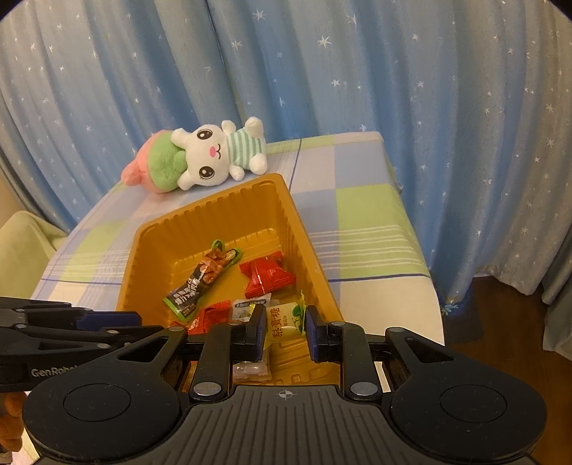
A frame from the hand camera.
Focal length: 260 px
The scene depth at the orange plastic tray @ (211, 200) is 335 millimetres.
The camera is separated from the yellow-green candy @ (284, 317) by 139 millimetres.
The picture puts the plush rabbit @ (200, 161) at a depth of 464 millimetres.
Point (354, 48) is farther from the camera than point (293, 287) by 163 millimetres.
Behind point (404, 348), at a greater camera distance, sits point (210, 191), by 426 millimetres.
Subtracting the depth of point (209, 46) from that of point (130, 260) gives -182 millimetres.
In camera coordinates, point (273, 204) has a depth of 340 millimetres.
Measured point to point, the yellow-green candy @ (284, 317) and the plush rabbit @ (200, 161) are 411 millimetres apart.
